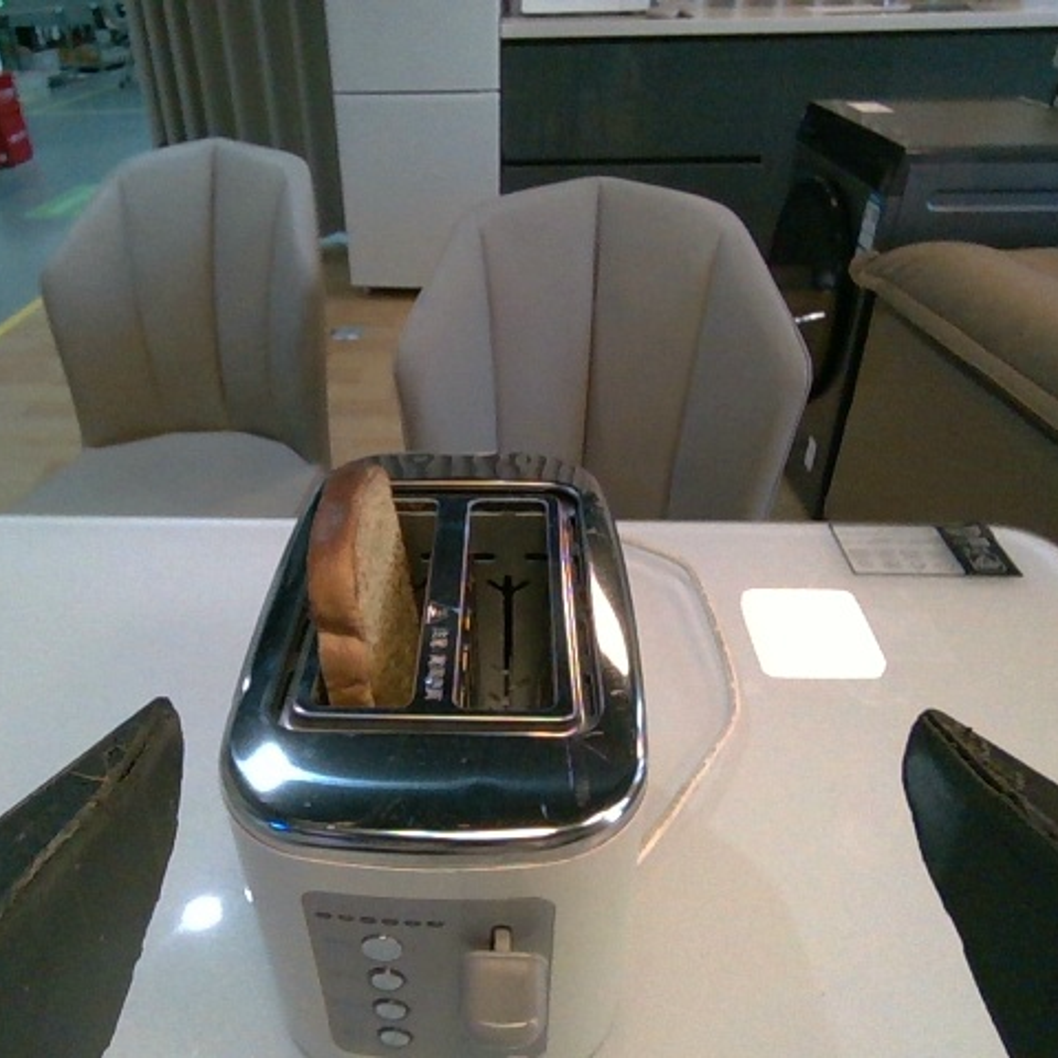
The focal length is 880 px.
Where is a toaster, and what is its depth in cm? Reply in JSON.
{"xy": [437, 847], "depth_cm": 27.1}
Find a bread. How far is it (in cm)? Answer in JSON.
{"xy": [360, 574], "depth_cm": 33.6}
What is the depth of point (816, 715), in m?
0.57
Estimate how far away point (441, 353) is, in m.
1.03
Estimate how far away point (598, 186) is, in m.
1.05
